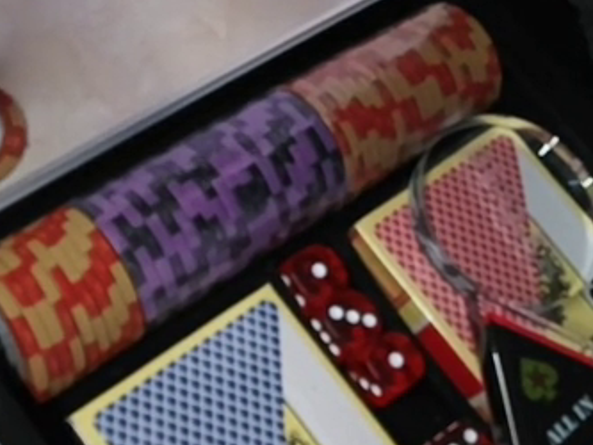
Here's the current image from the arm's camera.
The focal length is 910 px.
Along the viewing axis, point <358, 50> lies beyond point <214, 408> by 1.8 inches.
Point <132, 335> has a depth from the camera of 8.7 inches.
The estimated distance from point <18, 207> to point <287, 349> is 3.1 inches.
